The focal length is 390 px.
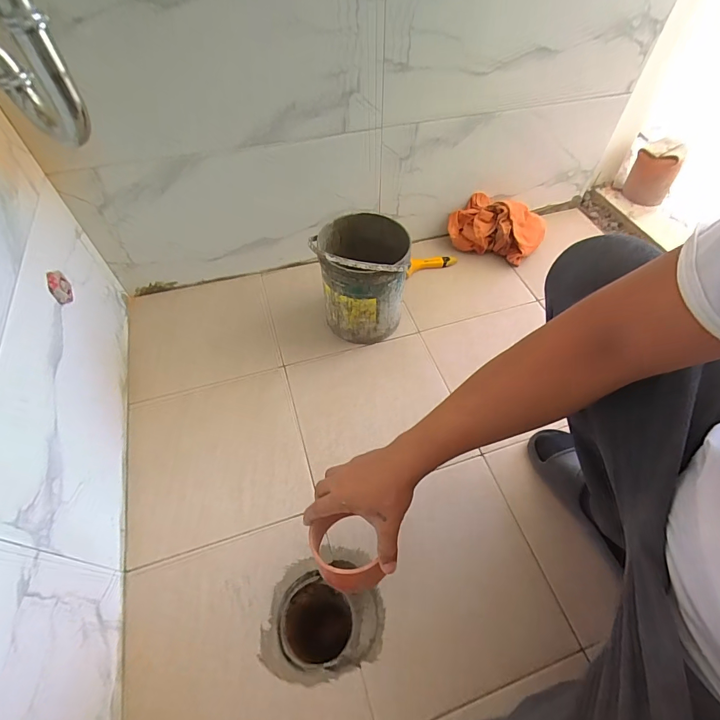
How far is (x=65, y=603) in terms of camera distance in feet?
1.481

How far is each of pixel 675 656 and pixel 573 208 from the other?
1.149m

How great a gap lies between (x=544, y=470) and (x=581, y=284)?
1.145ft

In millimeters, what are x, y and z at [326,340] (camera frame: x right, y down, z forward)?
(-74, -43, 876)

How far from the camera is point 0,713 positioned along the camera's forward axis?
1.122 ft

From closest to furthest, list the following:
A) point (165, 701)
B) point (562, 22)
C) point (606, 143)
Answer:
point (165, 701) → point (562, 22) → point (606, 143)

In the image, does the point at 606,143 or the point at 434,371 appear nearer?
the point at 434,371

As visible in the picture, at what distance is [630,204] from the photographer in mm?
1052

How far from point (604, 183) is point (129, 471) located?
136.2cm

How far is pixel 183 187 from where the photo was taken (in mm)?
752

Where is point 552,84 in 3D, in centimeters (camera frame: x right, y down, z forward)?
(40.5, -57.7, 81.2)

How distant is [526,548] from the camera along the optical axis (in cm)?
61.7

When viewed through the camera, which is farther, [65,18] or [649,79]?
[649,79]

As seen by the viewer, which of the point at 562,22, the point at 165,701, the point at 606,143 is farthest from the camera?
the point at 606,143

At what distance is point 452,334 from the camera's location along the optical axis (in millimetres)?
865

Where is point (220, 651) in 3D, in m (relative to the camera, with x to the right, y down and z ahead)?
(-0.197, 0.413, 0.550)

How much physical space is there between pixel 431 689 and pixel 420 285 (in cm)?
73.8

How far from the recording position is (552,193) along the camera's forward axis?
1059mm

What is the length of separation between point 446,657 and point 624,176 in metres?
1.320

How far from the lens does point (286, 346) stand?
34.27 inches

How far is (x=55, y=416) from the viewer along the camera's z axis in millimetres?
523

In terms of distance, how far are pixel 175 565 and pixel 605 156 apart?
1351 millimetres

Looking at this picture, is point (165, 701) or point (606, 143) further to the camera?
point (606, 143)
